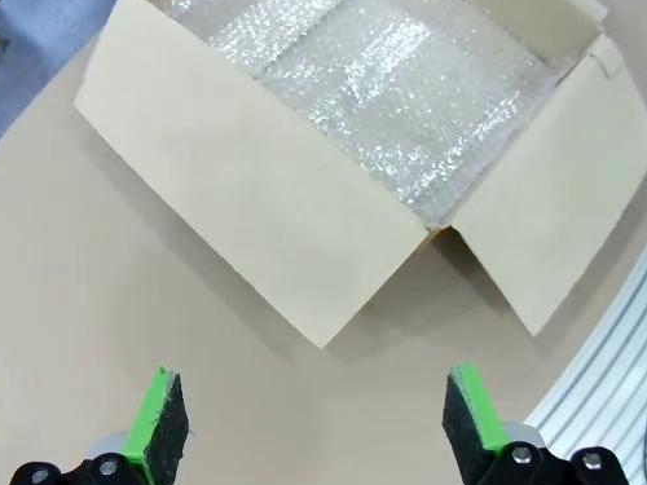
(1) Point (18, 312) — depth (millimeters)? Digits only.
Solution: 403
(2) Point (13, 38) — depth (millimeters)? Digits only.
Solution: 1525
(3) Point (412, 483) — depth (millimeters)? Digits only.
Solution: 371
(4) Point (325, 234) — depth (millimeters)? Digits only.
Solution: 330
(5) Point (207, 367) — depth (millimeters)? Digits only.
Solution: 392
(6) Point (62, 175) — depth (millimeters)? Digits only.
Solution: 427
